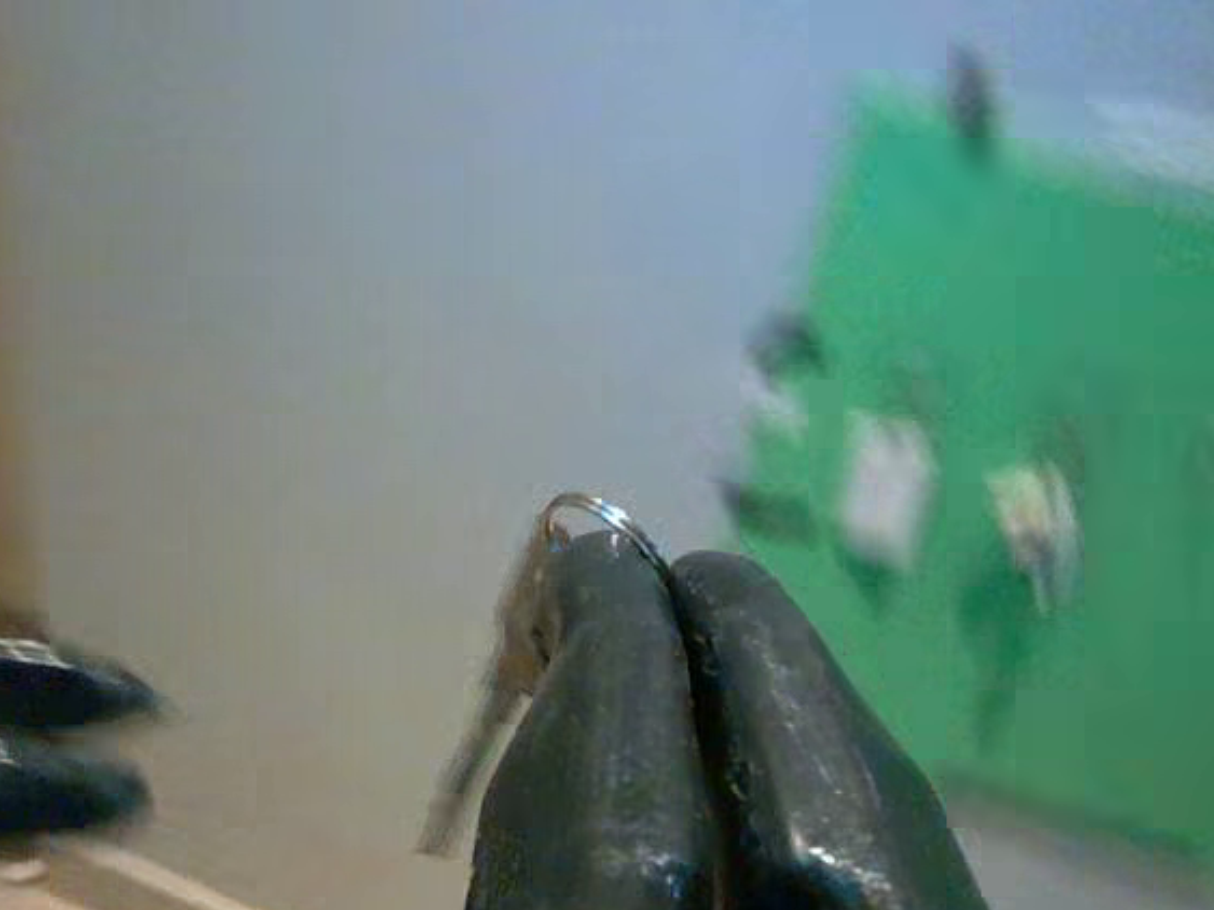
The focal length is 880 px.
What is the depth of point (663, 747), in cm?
6.1
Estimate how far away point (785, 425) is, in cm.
57.5
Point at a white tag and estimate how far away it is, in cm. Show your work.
Pixel: (891, 473)
Endpoints: (879, 566), (895, 418)
Span in the image = √((895 - 879)² + (566 - 418)²) = 149 px
Physical span ≈ 10.2 cm
Distance from the camera = focal length · physical span / span in the image = 880 · 10.2 / 149 = 60.2 cm
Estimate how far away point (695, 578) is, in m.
0.083
